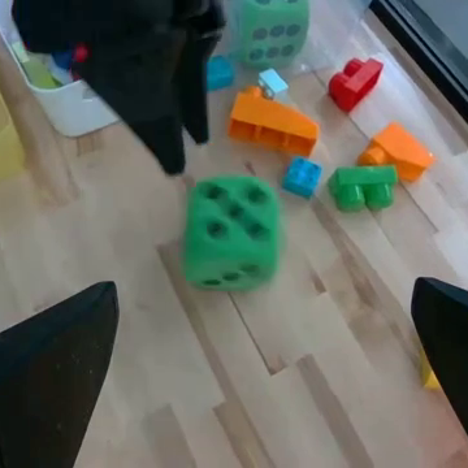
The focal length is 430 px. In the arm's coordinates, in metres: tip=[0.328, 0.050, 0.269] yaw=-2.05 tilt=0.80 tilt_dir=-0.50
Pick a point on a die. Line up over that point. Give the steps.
Die: at (233, 232)
Spot straight below the gripper: (239, 391)
Error right in the picture ≈ -0.008 m
Error up in the picture ≈ 0.111 m
Picture right, in the arm's axes = (cos(yaw), sin(yaw)) = (cos(-2.05), sin(-2.05)) = (-0.461, -0.887)
Picture up, in the arm's axes = (-sin(yaw), cos(yaw)) = (0.887, -0.461)
Move = error right × picture right + error up × picture up = -0.008 × (-0.461, -0.887) + 0.111 × (0.887, -0.461) = (0.102, -0.044) m
Target = tip + move = (0.328, 0.050) + (0.102, -0.044) = (0.430, 0.006) m
Length of the move = √(0.102² + (-0.044)²) = 0.111 m
Lined up to begin with (within 0.02 m)? 0.111 ≥ 0.02, so no
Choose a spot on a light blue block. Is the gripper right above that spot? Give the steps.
Light blue block: at (273, 85)
Spot straight below the gripper: (239, 391)
Error right in the picture ≈ 0.037 m
Error up in the picture ≈ 0.318 m
Picture right, in the arm's axes = (cos(yaw), sin(yaw)) = (cos(-2.05), sin(-2.05)) = (-0.461, -0.887)
Picture up, in the arm's axes = (-sin(yaw), cos(yaw)) = (0.887, -0.461)
Move = error right × picture right + error up × picture up = 0.037 × (-0.461, -0.887) + 0.318 × (0.887, -0.461) = (0.265, -0.179) m
Target = tip + move = (0.328, 0.050) + (0.265, -0.179) = (0.593, -0.129) m
Length of the move = √(0.265² + (-0.179)²) = 0.320 m
Lined up (within 0.02 m)? 0.320 ≥ 0.02, so no
